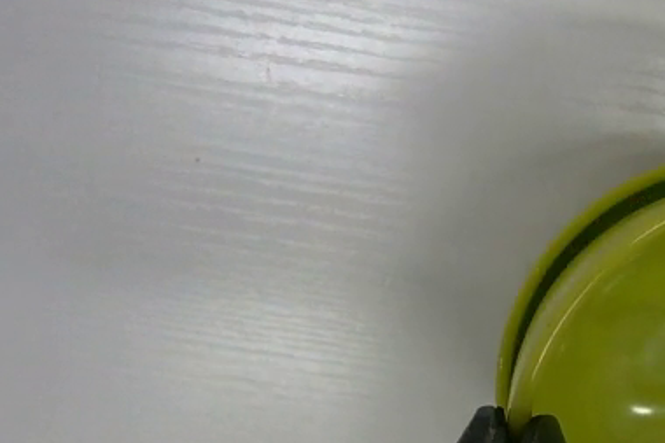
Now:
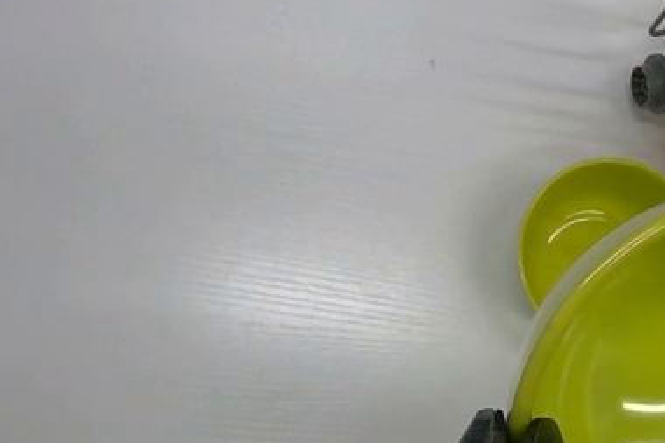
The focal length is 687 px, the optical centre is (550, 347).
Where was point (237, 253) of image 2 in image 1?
out of view
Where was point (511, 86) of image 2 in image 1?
out of view
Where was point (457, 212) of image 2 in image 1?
[388, 214]
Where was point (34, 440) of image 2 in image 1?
out of view
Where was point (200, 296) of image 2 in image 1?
out of view
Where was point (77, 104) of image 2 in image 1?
out of view
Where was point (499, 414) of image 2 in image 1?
on the gripper
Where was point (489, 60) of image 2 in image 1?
out of view
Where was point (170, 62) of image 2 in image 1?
out of view
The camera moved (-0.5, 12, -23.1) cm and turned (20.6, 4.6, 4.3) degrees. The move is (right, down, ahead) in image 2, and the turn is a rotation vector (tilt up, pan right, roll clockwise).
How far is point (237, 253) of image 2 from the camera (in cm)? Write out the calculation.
Same point in image 1: out of view, so can't triangulate
Estimated depth ≈ 39.5 cm
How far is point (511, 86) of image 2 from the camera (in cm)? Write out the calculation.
Same point in image 1: out of view, so can't triangulate
Estimated depth ≈ 43.3 cm
